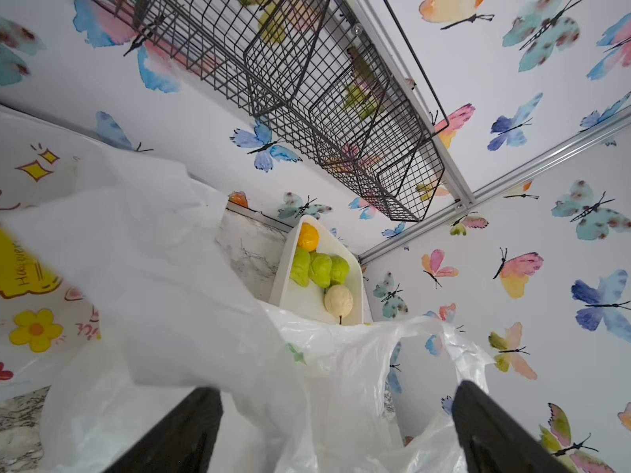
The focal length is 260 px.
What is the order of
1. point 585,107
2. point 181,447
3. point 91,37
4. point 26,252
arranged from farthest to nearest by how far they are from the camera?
point 585,107 > point 91,37 > point 26,252 > point 181,447

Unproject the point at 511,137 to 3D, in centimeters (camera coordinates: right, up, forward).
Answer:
(46.1, 21.7, 59.5)

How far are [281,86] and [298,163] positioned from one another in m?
0.182

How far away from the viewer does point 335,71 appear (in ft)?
1.315

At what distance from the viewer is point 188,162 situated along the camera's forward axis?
0.508 metres

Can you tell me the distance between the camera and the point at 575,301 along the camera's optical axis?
0.567 metres

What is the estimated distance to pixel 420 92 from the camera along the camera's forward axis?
447 mm

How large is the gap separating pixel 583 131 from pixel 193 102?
0.869m

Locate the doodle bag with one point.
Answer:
[12, 266]

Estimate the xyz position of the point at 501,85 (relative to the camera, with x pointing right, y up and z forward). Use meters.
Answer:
(0.351, 0.266, 0.481)

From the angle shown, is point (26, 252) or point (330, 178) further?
point (330, 178)

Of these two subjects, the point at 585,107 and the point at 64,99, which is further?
the point at 585,107

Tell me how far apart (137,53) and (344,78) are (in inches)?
10.90

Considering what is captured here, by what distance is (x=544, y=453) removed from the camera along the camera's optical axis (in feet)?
0.196

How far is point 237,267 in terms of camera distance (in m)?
0.529

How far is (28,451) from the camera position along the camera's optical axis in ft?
0.862

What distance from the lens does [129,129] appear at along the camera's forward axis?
0.441 m

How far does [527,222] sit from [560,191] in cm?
9.9
